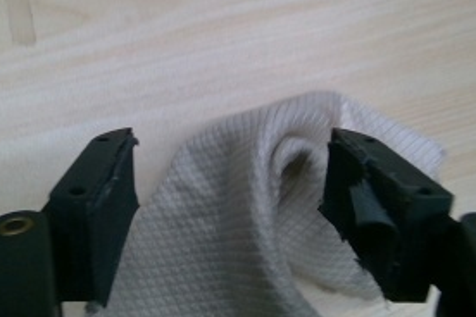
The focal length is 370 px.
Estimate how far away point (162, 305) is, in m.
0.108
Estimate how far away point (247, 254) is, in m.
0.118
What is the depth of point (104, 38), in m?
0.157
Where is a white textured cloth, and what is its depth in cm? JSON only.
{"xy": [231, 233], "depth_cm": 12.5}
